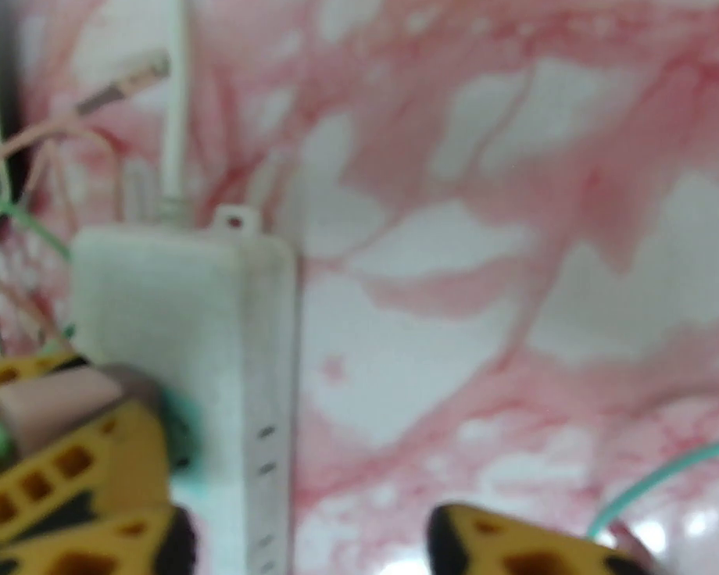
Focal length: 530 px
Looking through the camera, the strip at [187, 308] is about 13.5 cm away.
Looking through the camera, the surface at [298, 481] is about 16.5 cm away.
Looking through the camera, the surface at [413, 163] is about 13.2 cm away.
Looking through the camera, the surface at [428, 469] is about 14.2 cm away.
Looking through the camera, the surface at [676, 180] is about 10.2 cm away.
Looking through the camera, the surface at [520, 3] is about 11.2 cm away.
